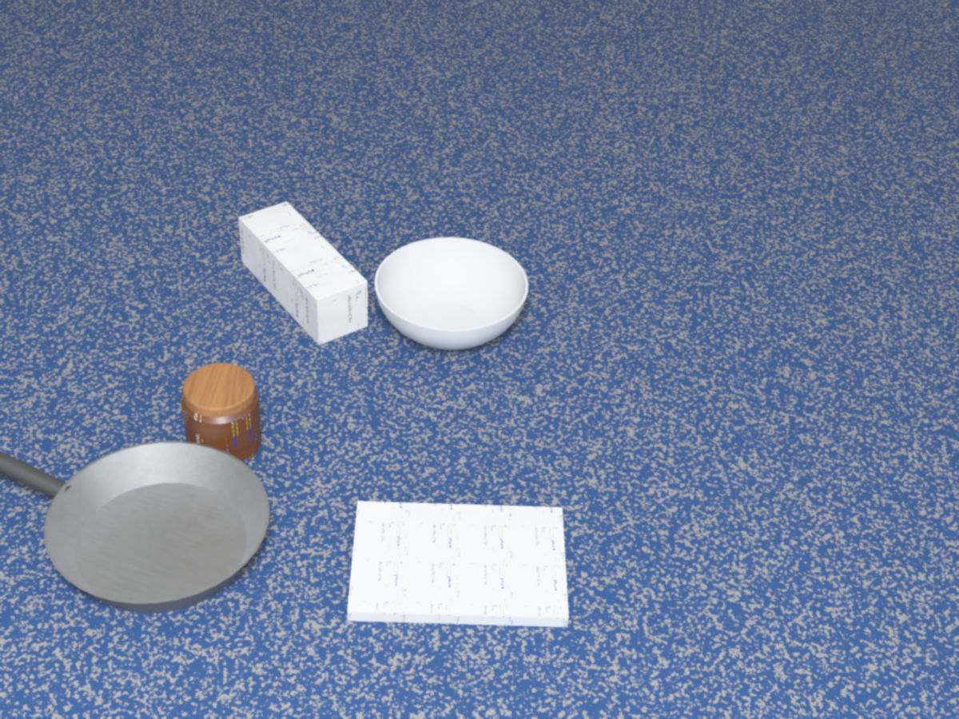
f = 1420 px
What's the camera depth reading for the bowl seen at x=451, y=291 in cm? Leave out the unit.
192

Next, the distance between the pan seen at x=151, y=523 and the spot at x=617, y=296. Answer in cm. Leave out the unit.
72

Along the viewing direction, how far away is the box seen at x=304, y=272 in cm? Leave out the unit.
183

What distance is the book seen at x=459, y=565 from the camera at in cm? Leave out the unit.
154

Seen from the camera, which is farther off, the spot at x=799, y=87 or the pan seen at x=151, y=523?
spot at x=799, y=87

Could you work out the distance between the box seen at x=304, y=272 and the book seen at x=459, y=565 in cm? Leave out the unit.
49

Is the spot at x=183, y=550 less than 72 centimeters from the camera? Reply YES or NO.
NO

